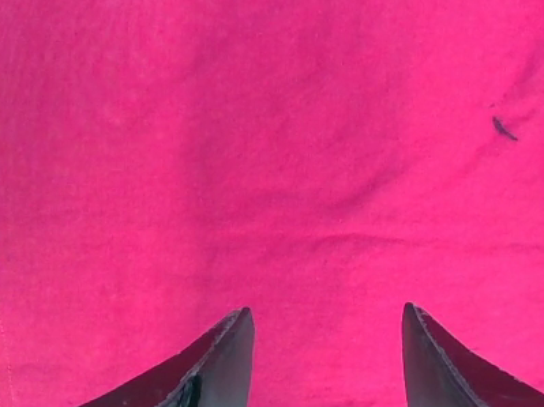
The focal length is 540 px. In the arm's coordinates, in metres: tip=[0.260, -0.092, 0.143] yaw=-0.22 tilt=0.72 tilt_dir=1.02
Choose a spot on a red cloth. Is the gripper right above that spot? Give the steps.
Red cloth: at (321, 127)
Going straight down, the gripper lands at: (256, 238)
Offset right in the picture ≈ 0.034 m
Offset up in the picture ≈ 0.057 m
Picture right, in the arm's axes = (cos(yaw), sin(yaw)) = (cos(-0.22), sin(-0.22)) = (0.976, -0.218)
Picture up, in the arm's axes = (-sin(yaw), cos(yaw)) = (0.218, 0.976)
Move = offset right × picture right + offset up × picture up = 0.034 × (0.976, -0.218) + 0.057 × (0.218, 0.976) = (0.046, 0.048) m
Target = tip + move = (0.260, -0.092) + (0.046, 0.048) = (0.306, -0.044) m
Distance to move = √(0.046² + 0.048²) = 0.066 m
Lined up (within 0.02 m)? 0.066 ≥ 0.02, so no
